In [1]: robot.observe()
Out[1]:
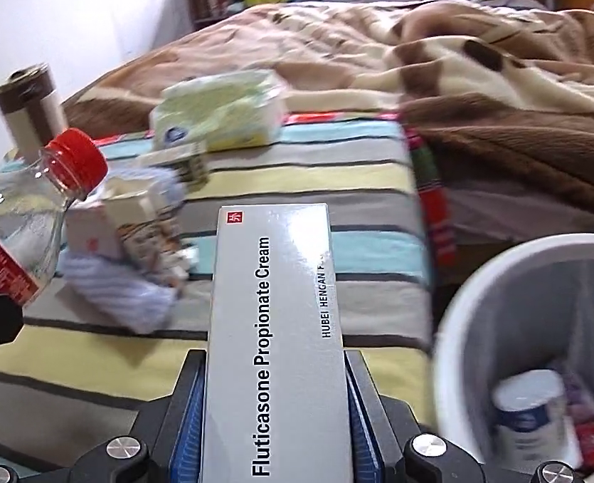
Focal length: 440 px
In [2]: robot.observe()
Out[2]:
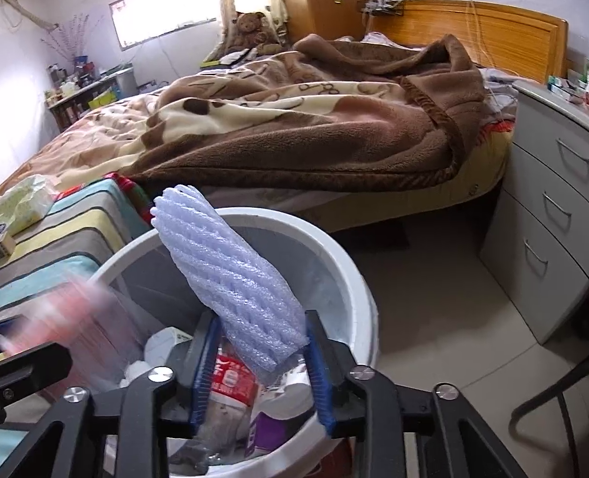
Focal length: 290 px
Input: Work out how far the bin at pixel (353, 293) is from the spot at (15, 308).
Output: approximately 348 mm
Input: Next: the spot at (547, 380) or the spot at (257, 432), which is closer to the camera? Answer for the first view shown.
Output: the spot at (257, 432)
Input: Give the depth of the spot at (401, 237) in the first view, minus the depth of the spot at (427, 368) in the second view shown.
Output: -308 mm
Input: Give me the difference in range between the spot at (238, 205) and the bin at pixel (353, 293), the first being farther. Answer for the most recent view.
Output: approximately 325 mm
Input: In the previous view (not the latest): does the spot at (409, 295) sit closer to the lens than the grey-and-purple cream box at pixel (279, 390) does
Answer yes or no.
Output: no
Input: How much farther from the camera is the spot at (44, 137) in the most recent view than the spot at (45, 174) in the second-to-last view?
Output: 1390 mm
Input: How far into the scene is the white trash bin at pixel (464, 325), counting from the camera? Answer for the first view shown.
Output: approximately 219 mm
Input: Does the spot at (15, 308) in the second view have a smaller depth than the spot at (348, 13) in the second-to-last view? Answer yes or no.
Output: yes
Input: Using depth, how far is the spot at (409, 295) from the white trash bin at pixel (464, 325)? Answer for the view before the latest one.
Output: approximately 43 mm
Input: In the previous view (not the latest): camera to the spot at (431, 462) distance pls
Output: approximately 72 mm
